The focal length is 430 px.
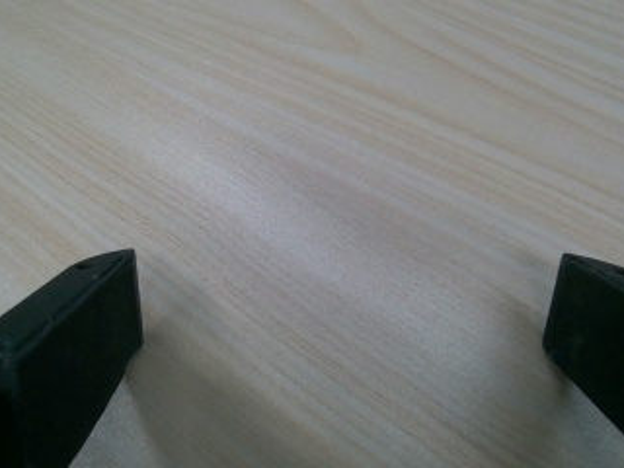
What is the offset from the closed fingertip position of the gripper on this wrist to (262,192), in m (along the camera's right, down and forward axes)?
(-0.019, -0.018, 0.003)

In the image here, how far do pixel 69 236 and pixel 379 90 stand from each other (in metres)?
0.100

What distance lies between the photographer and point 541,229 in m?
0.113

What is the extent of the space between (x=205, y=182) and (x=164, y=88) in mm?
39

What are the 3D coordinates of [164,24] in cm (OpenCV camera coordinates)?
(-5.2, -7.4, 14.6)

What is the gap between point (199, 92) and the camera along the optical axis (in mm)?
132

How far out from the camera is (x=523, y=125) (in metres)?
0.129

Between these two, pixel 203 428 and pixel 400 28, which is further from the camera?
pixel 400 28

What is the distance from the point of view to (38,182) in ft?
0.380

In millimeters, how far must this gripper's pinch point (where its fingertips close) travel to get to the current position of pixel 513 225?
49

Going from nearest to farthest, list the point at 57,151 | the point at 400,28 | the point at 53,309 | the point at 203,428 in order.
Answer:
the point at 53,309 < the point at 203,428 < the point at 57,151 < the point at 400,28

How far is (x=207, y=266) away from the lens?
0.106m

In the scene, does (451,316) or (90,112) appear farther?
(90,112)

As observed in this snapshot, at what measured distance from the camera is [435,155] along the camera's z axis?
0.123 m

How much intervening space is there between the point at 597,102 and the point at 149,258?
0.141 metres

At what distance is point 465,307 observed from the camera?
103 mm

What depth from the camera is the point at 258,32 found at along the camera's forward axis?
14.6 centimetres

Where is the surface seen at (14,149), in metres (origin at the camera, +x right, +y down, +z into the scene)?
(-0.087, -0.025, 0.121)

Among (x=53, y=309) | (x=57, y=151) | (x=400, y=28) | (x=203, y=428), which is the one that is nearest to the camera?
(x=53, y=309)

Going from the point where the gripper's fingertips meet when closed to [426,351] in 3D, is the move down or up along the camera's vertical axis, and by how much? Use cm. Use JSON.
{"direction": "down", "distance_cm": 2.1}

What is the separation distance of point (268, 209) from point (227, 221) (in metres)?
0.011

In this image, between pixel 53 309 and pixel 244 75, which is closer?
pixel 53 309

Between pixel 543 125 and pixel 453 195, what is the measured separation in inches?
1.58

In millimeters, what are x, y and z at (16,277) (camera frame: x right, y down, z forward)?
(-74, 11, 103)

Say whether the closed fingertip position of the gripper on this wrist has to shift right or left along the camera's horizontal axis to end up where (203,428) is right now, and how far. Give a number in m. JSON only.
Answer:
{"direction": "left", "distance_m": 0.029}

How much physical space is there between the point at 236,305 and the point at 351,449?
1.60 inches

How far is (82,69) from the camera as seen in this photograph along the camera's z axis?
0.136m
